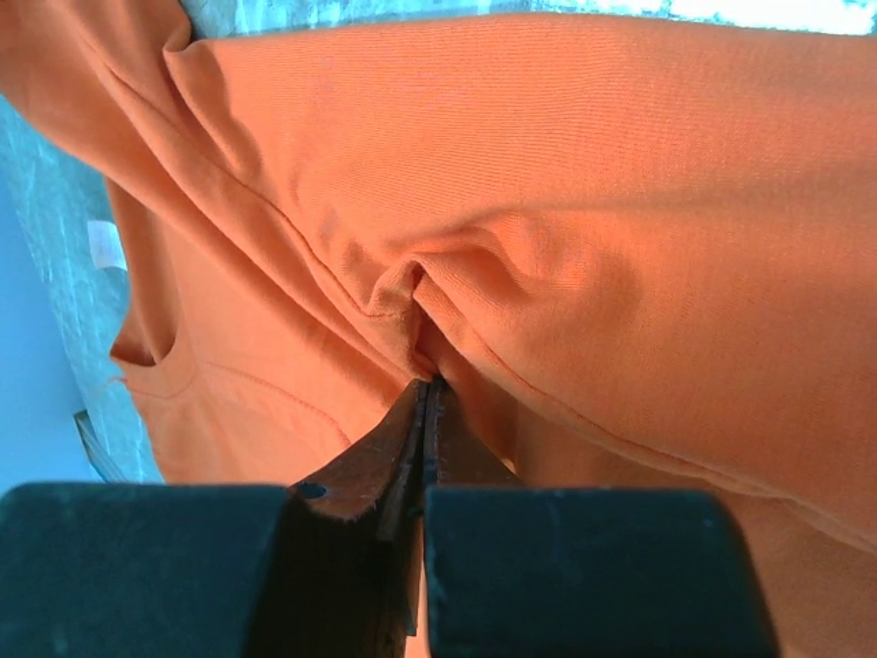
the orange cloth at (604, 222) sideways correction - 3 cm right
